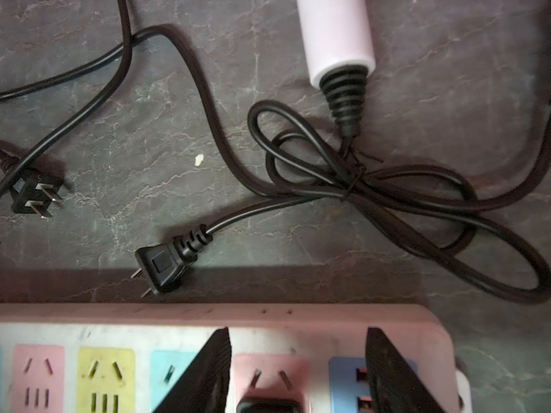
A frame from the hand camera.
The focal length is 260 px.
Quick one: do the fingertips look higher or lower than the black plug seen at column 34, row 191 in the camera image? lower
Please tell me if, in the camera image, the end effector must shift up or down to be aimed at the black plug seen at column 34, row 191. up
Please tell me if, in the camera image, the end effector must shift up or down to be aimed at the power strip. down
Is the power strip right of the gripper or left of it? left
